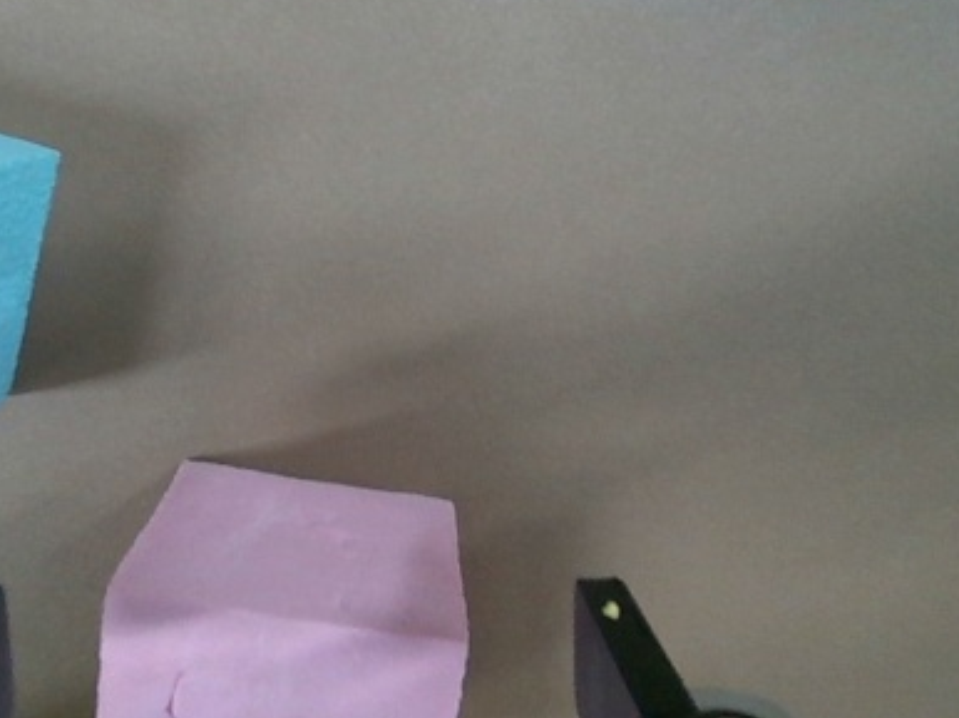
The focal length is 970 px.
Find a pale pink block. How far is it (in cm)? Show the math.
Pixel: (284, 652)
Endpoints: (101, 646), (463, 673)
Size in pixels = √((463 − 101)² + (673 − 646)²) = 363 px
Real size ≈ 6.3 cm
Distance = focal length × real size / size in pixels = 970 × 6.3 / 363 = 16.8 cm
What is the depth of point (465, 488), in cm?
21.8
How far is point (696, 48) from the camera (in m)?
0.201
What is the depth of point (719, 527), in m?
0.217
